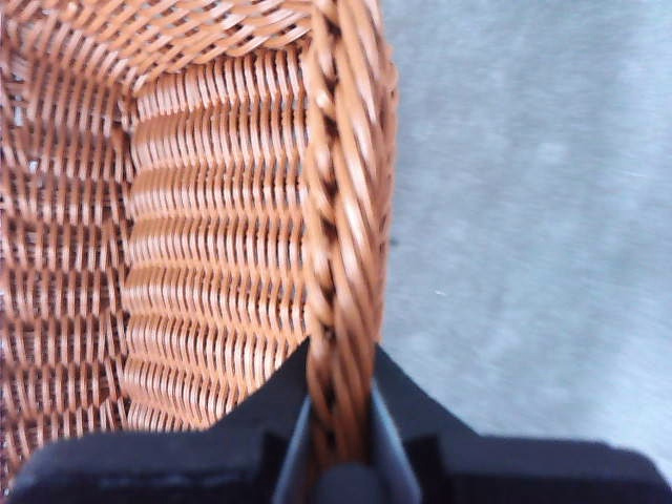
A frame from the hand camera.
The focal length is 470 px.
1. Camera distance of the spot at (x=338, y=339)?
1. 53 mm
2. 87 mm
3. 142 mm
2. 87 mm
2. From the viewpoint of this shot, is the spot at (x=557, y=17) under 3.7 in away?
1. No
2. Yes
1. No
